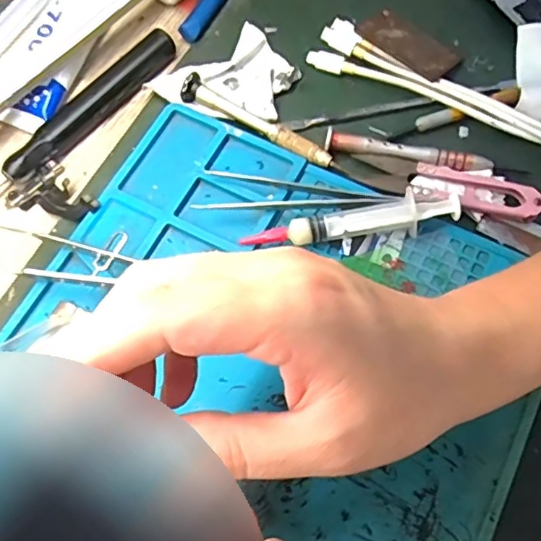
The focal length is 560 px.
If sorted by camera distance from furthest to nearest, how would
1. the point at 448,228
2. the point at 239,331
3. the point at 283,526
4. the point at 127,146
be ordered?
1. the point at 127,146
2. the point at 448,228
3. the point at 283,526
4. the point at 239,331

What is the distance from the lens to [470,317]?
0.199 metres

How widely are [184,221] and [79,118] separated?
0.088 m

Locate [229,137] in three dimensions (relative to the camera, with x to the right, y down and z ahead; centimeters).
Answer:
(-2.2, -7.4, 32.6)

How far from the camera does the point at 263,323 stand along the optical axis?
16.1cm

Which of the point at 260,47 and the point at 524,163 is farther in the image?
the point at 260,47

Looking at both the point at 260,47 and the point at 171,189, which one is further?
the point at 260,47

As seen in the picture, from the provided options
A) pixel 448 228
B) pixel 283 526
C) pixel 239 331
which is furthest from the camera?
pixel 448 228

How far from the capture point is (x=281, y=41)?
0.359 metres

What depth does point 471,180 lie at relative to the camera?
1.001 feet

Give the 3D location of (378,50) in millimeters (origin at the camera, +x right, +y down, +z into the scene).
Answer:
(66, -131, 346)

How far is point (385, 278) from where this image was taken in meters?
0.289

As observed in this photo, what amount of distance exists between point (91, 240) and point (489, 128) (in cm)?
22.8

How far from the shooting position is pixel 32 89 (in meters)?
0.336

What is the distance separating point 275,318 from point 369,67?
0.232 meters

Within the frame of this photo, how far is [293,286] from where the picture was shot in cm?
16.6

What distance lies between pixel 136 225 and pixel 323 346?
0.171 m

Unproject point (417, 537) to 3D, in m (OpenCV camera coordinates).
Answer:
(0.065, 0.118, 0.236)

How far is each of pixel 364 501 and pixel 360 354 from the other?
4.41 inches

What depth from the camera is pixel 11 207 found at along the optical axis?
1.047 feet

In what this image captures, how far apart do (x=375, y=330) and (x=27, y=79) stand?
0.268m

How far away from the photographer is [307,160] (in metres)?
0.317

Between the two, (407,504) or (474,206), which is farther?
(474,206)
